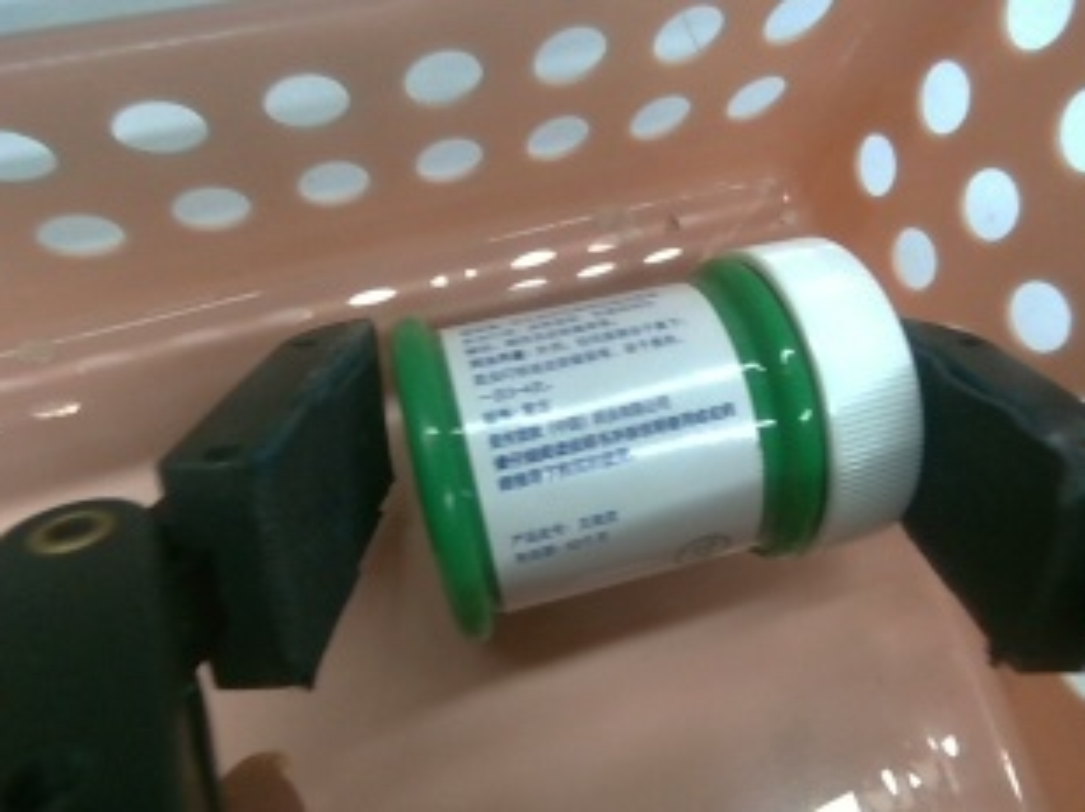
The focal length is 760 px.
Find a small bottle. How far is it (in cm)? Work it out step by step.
Position in the image: (663, 428)
Endpoints: (417, 485), (913, 361)
Size in pixels = sqrt((913 - 417)^2 + (485 - 361)^2) = 511 px
Actual size: about 5.4 cm
Distance from the camera = focal length * actual size / size in pixels = 760 * 5.4 / 511 = 8.0 cm
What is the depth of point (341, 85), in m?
0.081
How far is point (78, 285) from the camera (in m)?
0.097
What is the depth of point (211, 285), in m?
0.107
